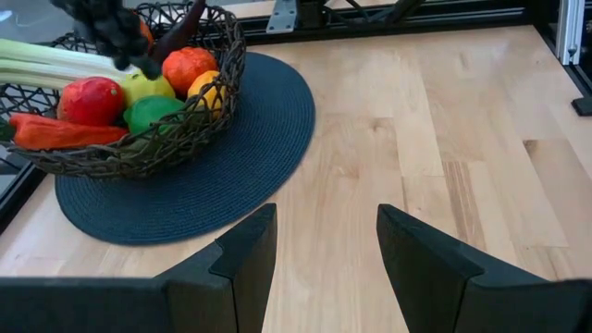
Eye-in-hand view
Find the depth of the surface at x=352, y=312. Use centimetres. 26.1 cm
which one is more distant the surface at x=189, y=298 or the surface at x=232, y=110 The surface at x=232, y=110
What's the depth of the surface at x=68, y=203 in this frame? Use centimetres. 38.1 cm
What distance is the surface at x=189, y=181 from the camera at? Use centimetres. 37.5 cm
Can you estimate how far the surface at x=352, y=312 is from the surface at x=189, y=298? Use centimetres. 25.2 cm
